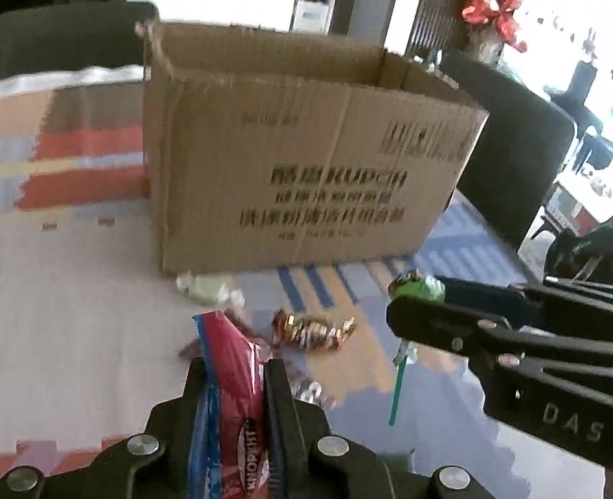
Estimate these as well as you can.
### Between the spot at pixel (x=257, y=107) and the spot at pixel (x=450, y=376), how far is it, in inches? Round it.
The 3D distance between the spot at pixel (x=450, y=376) and the spot at pixel (x=257, y=107) comes to 9 inches.

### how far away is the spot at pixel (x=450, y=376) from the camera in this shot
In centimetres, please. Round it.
The spot at pixel (x=450, y=376) sits 27 centimetres from the camera.

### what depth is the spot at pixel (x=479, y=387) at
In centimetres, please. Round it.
The spot at pixel (x=479, y=387) sits 27 centimetres from the camera.

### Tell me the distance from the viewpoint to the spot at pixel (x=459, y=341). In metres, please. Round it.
Along the camera's viewing axis, the spot at pixel (x=459, y=341) is 0.15 metres out.

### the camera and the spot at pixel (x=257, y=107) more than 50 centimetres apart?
no

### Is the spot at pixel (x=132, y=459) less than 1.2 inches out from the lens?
no

